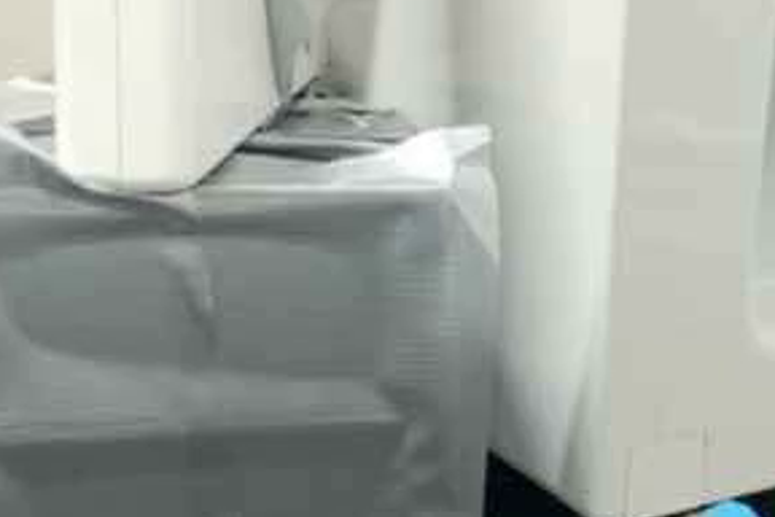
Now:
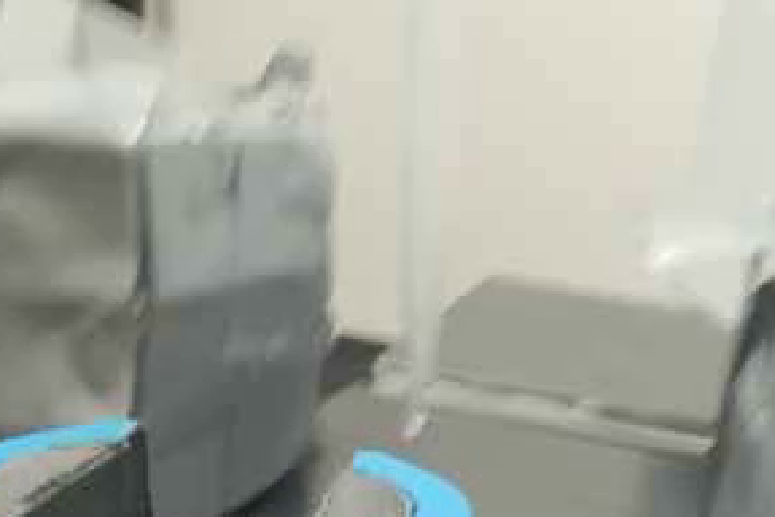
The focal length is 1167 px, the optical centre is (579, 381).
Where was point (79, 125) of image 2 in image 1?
out of view
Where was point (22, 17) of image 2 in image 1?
out of view
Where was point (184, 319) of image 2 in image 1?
out of view
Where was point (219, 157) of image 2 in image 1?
out of view
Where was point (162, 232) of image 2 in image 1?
out of view
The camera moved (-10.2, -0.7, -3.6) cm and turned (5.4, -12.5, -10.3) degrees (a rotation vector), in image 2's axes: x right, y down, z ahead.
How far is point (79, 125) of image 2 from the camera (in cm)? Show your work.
In image 1: out of view, so can't triangulate
Estimated depth: about 27.0 cm
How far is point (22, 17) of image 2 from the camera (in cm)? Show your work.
In image 1: out of view, so can't triangulate
Estimated depth: about 31.8 cm
